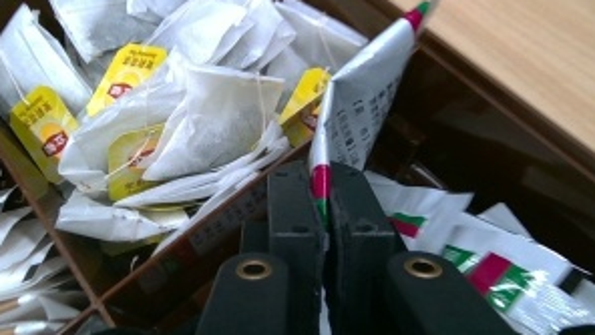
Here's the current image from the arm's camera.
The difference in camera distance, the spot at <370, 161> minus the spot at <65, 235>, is 6 centimetres.
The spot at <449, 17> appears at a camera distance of 23 centimetres.
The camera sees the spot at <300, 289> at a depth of 8 centimetres.
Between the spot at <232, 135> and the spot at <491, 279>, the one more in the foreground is the spot at <491, 279>.
